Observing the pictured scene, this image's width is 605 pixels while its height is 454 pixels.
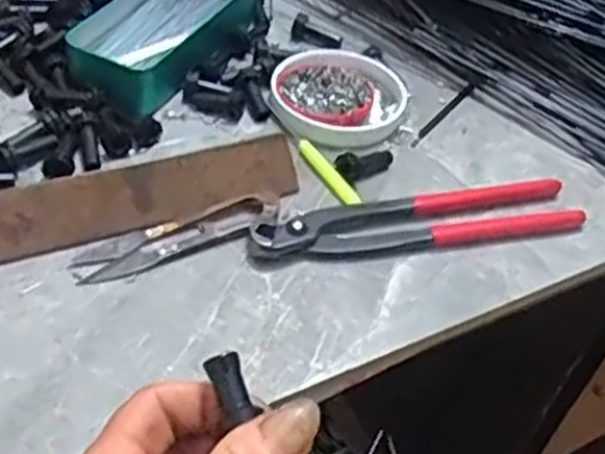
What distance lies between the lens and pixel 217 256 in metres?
0.44

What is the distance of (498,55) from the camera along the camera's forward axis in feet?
2.00

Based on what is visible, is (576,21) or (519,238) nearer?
(519,238)

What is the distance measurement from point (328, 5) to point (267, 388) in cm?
37.5

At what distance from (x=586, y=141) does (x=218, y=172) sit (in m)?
0.26

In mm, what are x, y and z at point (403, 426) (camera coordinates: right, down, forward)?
(130, 257, 1047)

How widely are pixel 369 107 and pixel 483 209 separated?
10.9cm

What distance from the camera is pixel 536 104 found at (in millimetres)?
572

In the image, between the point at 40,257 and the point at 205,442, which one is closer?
the point at 205,442

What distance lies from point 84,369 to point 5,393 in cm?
3.6

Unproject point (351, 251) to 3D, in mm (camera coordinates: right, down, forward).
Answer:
(27, 14, 450)

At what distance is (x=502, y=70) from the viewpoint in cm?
59.9

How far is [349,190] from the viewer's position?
48.5 centimetres

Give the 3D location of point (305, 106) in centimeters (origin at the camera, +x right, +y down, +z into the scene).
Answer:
(0.2, -8.0, 53.9)

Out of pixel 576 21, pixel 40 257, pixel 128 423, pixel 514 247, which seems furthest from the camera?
pixel 576 21

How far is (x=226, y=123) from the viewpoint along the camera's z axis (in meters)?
0.53

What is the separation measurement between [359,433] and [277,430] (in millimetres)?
948

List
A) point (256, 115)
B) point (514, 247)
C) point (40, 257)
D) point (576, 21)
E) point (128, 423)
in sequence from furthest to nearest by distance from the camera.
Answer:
point (576, 21)
point (256, 115)
point (514, 247)
point (40, 257)
point (128, 423)

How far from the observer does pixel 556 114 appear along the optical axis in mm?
567

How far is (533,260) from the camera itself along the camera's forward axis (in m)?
0.47

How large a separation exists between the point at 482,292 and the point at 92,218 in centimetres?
21.7

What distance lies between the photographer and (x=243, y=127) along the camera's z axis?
530 millimetres

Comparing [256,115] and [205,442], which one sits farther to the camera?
[256,115]
